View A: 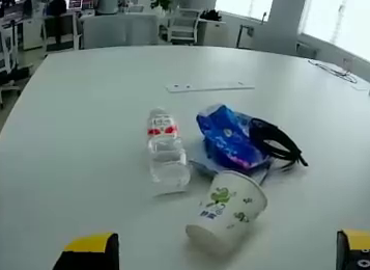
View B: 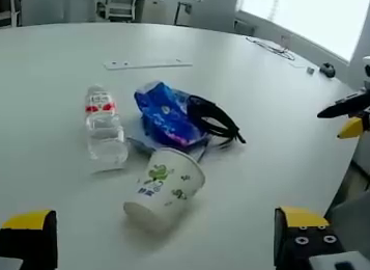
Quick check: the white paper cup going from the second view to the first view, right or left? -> right
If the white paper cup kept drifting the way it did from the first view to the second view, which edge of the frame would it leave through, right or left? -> left
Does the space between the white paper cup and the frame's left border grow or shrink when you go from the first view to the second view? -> shrink
